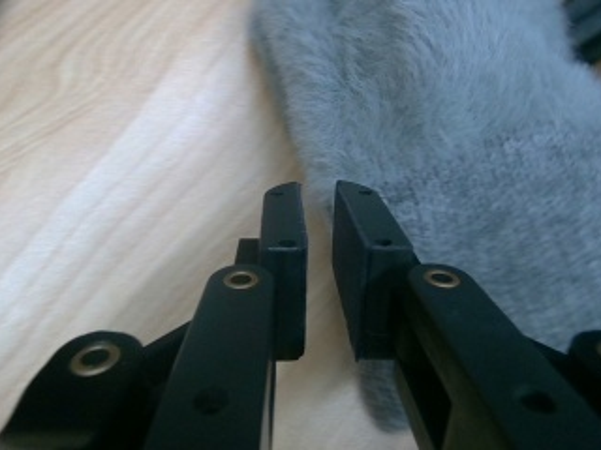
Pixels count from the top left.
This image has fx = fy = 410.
closest between pixel (241, 132) and pixel (370, 218) = pixel (370, 218)
distance from camera to pixel (111, 270) = 141 mm
pixel (521, 89) z distance from camera = 157 mm
3D distance between pixel (64, 156) and pixel (521, 89) = 175 mm
pixel (77, 188) z-depth = 148 mm
pixel (64, 156) z distance from camera = 151 mm
pixel (491, 32) depth estimate = 157 mm
